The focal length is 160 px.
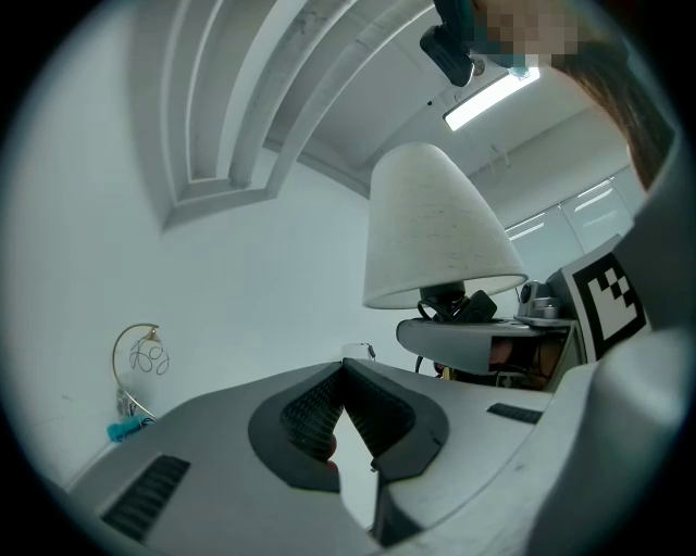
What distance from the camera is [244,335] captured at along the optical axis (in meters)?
0.625

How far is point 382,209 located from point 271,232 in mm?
863

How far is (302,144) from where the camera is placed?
657 mm

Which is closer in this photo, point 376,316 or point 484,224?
point 484,224

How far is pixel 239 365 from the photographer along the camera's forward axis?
569 mm

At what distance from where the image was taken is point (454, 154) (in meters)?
1.784

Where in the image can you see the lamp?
(436, 235)

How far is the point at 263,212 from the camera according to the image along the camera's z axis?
852mm

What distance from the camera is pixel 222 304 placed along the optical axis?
60.6 cm

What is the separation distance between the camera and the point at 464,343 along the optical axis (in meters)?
0.100

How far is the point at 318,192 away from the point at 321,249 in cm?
50.4

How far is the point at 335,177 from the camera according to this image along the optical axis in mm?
1418

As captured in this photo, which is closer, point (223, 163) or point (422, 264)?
point (422, 264)

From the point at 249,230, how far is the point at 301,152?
3.863ft

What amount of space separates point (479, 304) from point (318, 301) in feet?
2.748

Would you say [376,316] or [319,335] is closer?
[319,335]

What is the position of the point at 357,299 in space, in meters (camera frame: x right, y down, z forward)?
(0.057, 0.132, 1.090)

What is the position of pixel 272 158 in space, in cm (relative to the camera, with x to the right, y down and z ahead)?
(-57.0, -91.3, 99.9)
